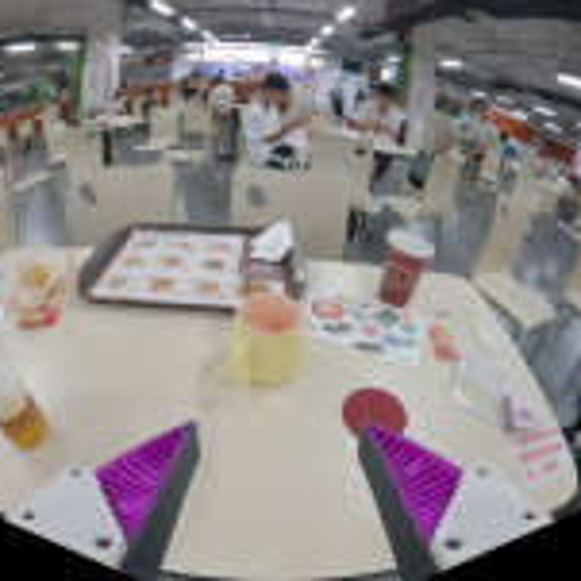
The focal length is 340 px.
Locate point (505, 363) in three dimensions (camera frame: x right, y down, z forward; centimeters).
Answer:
(39.7, 13.0, 51.4)

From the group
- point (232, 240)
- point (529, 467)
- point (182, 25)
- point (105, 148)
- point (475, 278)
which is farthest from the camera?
point (182, 25)

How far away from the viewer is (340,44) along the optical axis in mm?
6127

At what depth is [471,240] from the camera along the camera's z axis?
3108mm

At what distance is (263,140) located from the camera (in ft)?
8.062

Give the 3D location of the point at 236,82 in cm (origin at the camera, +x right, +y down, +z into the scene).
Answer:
(-98.8, -395.7, 544.2)

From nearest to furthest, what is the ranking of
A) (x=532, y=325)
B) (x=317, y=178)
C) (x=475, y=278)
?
1. (x=317, y=178)
2. (x=532, y=325)
3. (x=475, y=278)

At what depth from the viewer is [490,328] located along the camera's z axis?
23.41 inches

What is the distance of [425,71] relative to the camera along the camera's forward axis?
216.69 inches

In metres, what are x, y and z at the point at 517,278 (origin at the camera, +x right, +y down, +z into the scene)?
(2.051, -0.124, 2.529)

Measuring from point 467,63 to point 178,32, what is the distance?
659.0cm

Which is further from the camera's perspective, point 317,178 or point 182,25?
point 182,25

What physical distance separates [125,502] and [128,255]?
0.659 metres

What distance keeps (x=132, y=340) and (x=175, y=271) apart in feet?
0.616

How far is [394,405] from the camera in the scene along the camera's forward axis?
42.4cm

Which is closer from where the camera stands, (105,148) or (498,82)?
(105,148)

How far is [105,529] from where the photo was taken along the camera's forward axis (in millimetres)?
57

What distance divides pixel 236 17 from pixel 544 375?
8.014 m

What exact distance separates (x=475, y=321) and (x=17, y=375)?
754 millimetres

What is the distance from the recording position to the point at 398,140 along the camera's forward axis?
2.463 m

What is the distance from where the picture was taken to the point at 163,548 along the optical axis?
71 millimetres

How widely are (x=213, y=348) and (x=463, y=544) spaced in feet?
1.487
